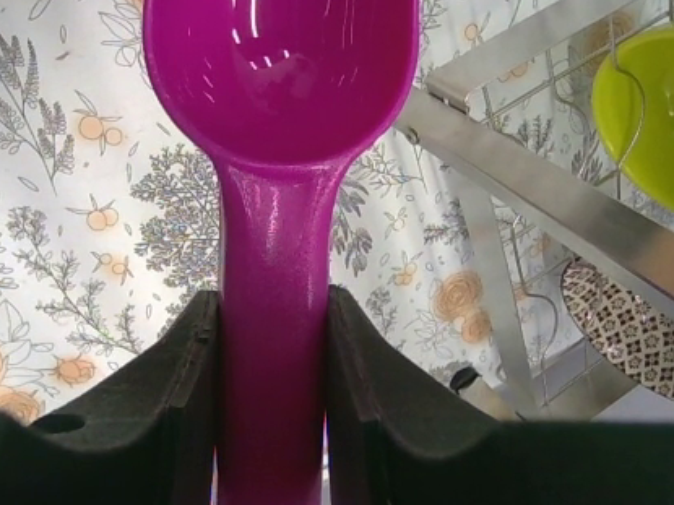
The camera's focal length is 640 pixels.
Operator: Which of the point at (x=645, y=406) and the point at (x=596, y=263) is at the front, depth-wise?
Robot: The point at (x=596, y=263)
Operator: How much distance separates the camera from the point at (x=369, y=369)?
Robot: About 9.5 cm
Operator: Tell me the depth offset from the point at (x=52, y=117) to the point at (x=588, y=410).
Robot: About 21.0 cm
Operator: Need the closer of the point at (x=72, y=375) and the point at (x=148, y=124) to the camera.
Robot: The point at (x=148, y=124)
